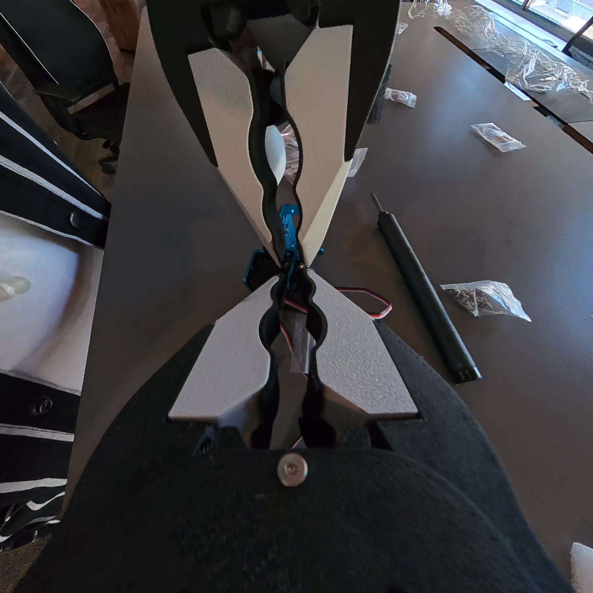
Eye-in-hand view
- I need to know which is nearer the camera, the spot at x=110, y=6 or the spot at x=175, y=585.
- The closer one is the spot at x=175, y=585.
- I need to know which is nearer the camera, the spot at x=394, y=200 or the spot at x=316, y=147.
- The closer one is the spot at x=316, y=147.
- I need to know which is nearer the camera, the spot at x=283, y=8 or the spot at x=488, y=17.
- The closer one is the spot at x=283, y=8.
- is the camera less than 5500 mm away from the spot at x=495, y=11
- Yes
